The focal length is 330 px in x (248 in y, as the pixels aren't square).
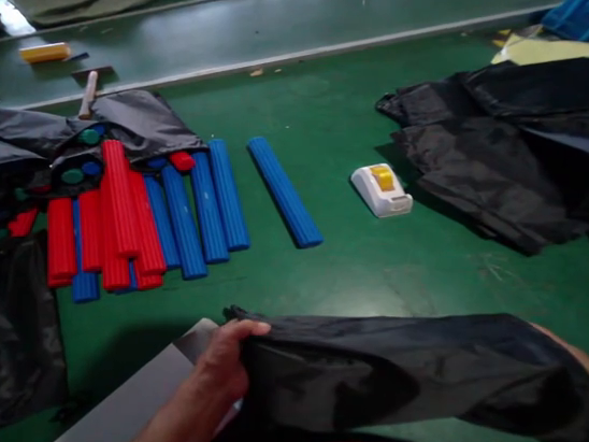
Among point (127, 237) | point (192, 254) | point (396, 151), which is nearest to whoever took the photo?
point (127, 237)

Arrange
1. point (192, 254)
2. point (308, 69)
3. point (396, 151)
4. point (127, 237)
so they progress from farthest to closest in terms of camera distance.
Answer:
point (308, 69)
point (396, 151)
point (192, 254)
point (127, 237)

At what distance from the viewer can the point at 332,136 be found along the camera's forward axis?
27.87 inches

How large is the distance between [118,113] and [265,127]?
13.49 inches

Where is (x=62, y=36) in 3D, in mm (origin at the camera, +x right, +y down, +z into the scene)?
(-876, -939, 998)

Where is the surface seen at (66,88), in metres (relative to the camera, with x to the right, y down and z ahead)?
(-0.690, -0.533, 0.828)

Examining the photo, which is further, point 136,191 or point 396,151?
point 396,151

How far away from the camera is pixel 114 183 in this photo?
51.5 centimetres

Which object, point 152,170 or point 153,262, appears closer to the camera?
point 153,262

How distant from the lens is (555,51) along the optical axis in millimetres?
855

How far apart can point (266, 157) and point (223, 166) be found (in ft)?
0.289

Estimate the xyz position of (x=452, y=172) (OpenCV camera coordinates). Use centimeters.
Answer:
(24.9, -10.8, 59.9)

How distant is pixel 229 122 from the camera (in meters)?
0.728

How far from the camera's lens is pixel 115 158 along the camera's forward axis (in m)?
0.543

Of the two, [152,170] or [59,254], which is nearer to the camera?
[59,254]

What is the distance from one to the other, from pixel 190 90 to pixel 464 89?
2.064 feet

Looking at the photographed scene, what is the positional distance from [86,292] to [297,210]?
0.385 meters

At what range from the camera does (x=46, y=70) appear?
0.870 metres

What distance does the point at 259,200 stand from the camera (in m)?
0.615

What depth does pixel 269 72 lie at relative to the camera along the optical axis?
2.767 feet

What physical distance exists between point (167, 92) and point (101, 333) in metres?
0.752

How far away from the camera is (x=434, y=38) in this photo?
36.11 inches

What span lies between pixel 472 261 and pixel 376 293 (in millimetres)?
160
